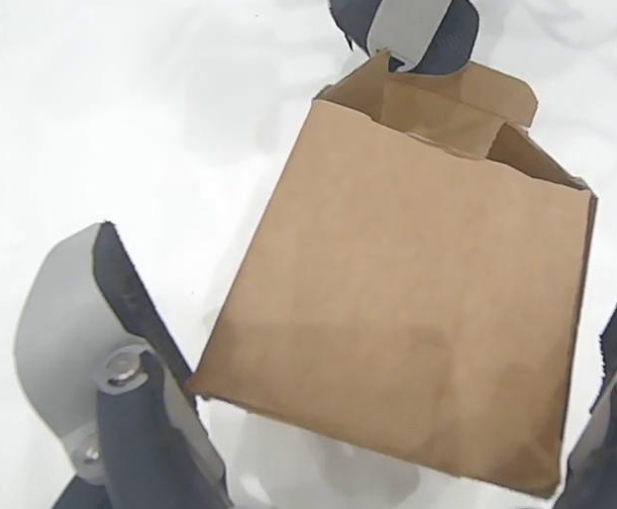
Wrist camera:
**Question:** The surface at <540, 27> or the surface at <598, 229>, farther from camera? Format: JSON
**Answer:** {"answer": "surface at <540, 27>"}

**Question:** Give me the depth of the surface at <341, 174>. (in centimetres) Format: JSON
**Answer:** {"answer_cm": 11.8}

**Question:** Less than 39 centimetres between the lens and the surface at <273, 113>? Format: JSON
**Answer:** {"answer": true}

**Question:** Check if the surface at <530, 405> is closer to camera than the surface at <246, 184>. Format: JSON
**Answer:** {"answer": true}

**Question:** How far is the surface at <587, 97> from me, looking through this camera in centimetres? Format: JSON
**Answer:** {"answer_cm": 22.6}

